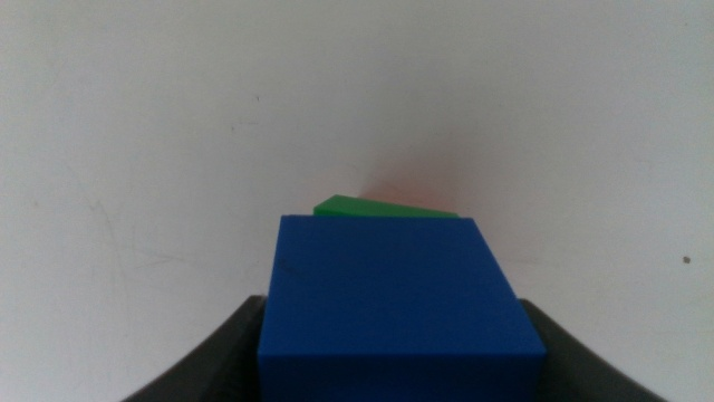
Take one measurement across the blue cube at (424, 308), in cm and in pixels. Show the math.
Physical size ≈ 5.6 cm
Edge pixels: (266, 308), (521, 308)
Size in pixels = 521 - 266 = 255 px
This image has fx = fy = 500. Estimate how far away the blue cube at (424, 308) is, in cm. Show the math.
Distance = focal length × physical size / size in pixels = 500 × 5.6 / 255 = 11.0 cm
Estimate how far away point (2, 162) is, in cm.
26.3
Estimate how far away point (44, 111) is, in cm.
25.9
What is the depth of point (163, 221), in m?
0.261
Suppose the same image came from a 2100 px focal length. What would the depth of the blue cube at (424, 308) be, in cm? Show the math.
Distance = focal length × physical size / size in pixels = 2100 × 5.6 / 255 = 46.1 cm
